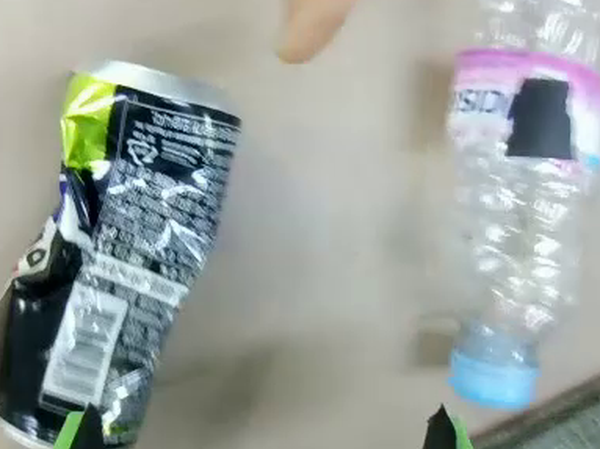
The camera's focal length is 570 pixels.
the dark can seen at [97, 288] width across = 4.6 centimeters
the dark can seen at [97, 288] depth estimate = 15.1 centimeters
